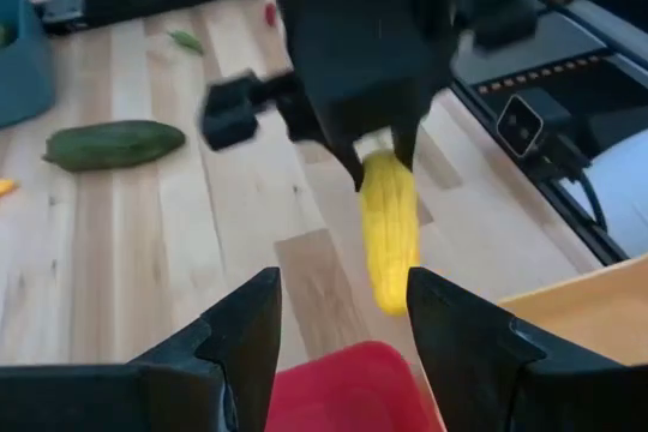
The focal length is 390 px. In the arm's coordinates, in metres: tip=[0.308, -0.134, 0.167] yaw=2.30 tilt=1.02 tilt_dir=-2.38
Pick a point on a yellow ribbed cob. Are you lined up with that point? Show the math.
Yellow ribbed cob: at (389, 196)
Spot straight below the gripper: (339, 419)
Gap right in the picture ~ 0.035 m
Gap up in the picture ~ 0.108 m
Picture right, in the arm's axes = (cos(yaw), sin(yaw)) = (cos(2.30), sin(2.30)) = (-0.666, 0.746)
Picture up, in the arm's axes = (-sin(yaw), cos(yaw)) = (-0.746, -0.666)
Move = gap right * picture right + gap up * picture up = 0.035 * (-0.666, 0.746) + 0.108 * (-0.746, -0.666) = (-0.104, -0.046) m
Goal = tip + move = (0.308, -0.134) + (-0.104, -0.046) = (0.204, -0.180) m
Distance to move = sqrt((-0.104)**2 + (-0.046)**2) = 0.114 m
Lined up (within 0.02 m)? 0.114 >= 0.02, so no
